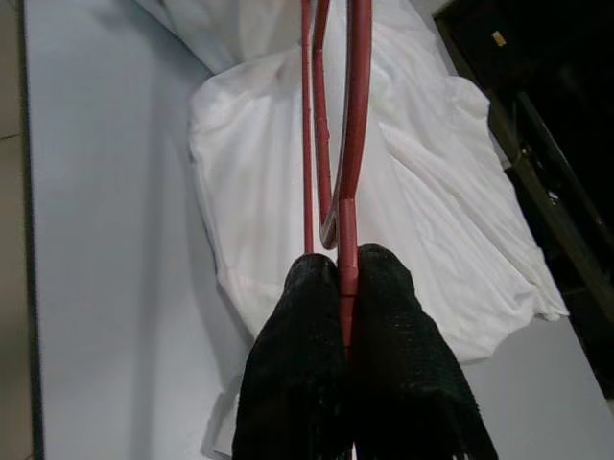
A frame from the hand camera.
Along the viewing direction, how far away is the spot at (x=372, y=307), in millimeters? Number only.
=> 72
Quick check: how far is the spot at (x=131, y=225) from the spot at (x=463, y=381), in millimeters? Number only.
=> 165
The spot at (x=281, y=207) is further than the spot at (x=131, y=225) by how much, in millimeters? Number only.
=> 76
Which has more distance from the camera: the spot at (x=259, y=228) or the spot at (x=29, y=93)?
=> spot at (x=259, y=228)
